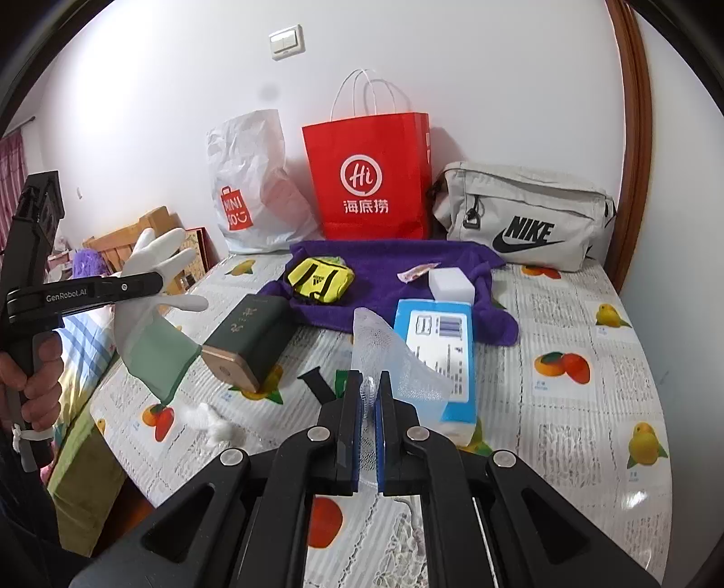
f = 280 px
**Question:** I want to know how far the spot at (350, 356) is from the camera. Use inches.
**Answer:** About 14.0 inches.

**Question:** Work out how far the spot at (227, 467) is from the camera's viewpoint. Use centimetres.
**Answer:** The camera is 6.0 centimetres from the spot at (227, 467).

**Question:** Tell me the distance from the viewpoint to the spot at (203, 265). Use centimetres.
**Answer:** It's roughly 89.3 centimetres from the lens.

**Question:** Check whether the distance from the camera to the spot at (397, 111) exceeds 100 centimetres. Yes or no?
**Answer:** No

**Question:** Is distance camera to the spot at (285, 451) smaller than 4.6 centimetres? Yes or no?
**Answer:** No

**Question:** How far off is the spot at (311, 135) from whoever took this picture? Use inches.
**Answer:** Close to 18.5 inches.

